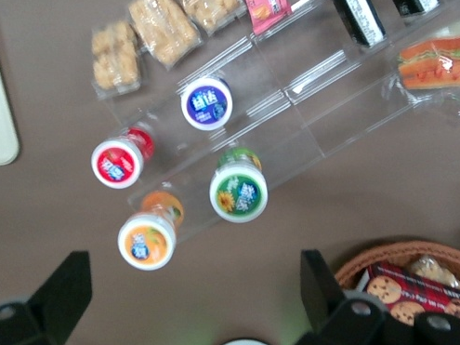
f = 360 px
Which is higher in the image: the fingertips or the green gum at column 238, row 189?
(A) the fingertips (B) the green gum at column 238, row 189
(B) the green gum at column 238, row 189
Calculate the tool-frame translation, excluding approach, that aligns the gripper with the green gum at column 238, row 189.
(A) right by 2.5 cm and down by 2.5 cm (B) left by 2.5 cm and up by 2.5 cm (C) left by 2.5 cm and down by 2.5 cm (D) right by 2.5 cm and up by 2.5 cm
(A) right by 2.5 cm and down by 2.5 cm
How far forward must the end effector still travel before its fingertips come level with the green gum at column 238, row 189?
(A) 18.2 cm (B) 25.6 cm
(A) 18.2 cm
